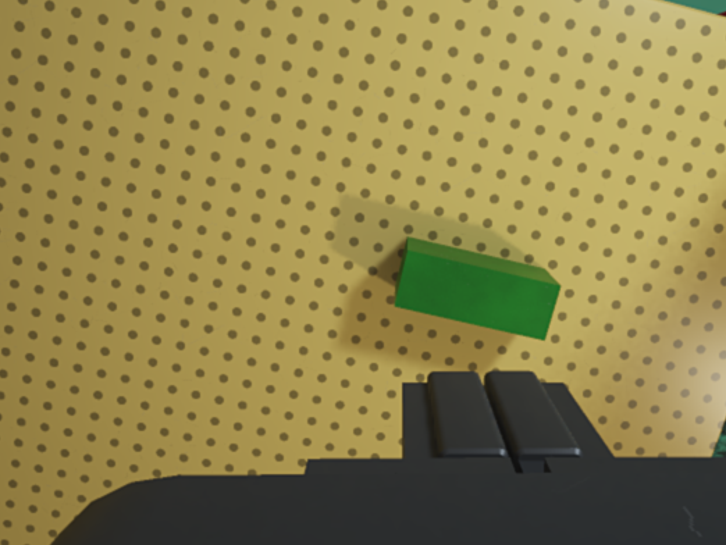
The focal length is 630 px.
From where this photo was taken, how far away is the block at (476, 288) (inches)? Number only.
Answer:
15.5
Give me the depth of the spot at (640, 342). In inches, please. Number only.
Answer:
17.5
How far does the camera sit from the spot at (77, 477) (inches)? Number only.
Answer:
19.5
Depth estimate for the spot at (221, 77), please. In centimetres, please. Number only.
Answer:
42.0
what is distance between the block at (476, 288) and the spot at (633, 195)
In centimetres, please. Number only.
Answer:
13.3
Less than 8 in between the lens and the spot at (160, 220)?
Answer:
No
